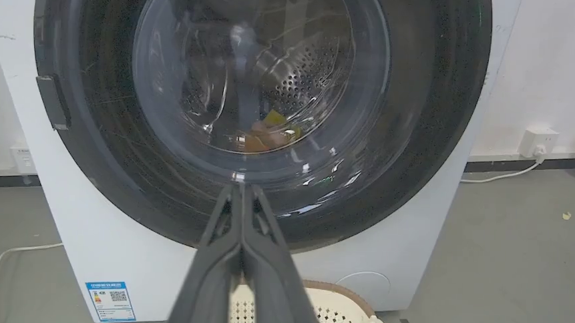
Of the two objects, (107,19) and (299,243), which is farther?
(299,243)

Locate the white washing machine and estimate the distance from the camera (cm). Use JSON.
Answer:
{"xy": [122, 255], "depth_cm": 48.9}

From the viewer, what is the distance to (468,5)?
0.351 m

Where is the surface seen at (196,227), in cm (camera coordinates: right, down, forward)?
(-12.5, 9.1, 43.3)

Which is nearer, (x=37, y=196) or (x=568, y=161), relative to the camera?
(x=37, y=196)

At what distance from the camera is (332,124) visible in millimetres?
469

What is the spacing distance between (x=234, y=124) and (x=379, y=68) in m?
0.201

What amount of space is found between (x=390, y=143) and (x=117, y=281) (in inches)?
18.93

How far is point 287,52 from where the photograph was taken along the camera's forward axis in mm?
421

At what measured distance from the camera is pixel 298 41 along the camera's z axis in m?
0.415

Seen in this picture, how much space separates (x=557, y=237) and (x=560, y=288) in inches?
8.06

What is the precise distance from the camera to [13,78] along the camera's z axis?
13.52 inches

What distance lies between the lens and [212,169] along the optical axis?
1.523ft

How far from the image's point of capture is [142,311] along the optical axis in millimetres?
556

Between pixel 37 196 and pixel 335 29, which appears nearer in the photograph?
pixel 335 29

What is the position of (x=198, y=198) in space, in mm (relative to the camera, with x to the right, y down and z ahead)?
(-122, 52, 434)

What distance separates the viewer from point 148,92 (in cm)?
39.5

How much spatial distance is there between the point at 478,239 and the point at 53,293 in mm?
1042
